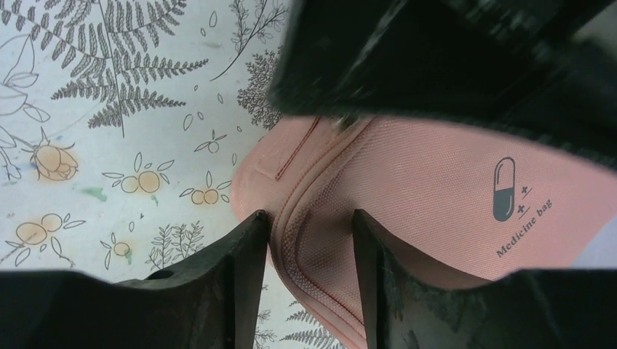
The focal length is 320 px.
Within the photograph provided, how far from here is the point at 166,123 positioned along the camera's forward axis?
17.9 centimetres

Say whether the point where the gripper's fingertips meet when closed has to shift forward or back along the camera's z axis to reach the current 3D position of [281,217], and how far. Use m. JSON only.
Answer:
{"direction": "back", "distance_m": 0.021}

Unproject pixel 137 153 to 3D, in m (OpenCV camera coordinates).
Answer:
(-0.098, -0.014, 0.176)

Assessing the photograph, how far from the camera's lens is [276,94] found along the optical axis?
0.121 m

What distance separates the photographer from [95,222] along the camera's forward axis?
0.174 m

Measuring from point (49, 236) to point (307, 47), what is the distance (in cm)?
17.0

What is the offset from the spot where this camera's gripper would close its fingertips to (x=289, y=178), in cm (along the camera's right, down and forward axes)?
(-0.9, -1.8, -1.6)

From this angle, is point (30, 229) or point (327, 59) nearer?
point (327, 59)

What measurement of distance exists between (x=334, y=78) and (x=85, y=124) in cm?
13.9

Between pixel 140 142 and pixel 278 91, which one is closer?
pixel 278 91

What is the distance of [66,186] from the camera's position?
6.47 inches

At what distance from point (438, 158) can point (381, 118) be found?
0.137 feet

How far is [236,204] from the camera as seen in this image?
200 mm

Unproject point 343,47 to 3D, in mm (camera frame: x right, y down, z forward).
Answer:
(9, -38, 91)

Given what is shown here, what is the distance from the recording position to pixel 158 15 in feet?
0.543

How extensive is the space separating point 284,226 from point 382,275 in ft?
0.166

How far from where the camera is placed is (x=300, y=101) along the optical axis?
0.117 metres

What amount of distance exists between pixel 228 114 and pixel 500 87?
0.152 metres

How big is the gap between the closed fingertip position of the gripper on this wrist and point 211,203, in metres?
0.081

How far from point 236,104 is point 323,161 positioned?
0.094 meters

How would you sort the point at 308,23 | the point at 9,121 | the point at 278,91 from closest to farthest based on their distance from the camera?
1. the point at 308,23
2. the point at 278,91
3. the point at 9,121

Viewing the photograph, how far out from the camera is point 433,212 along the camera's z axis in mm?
158

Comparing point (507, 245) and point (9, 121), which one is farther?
point (507, 245)

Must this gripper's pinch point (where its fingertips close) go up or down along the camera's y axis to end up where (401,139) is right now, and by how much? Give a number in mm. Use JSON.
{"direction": "up", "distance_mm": 36}

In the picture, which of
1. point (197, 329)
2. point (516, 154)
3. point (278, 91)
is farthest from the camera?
point (516, 154)

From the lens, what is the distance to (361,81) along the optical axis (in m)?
0.098

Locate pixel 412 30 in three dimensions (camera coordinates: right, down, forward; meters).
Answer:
(0.025, -0.037, 0.078)
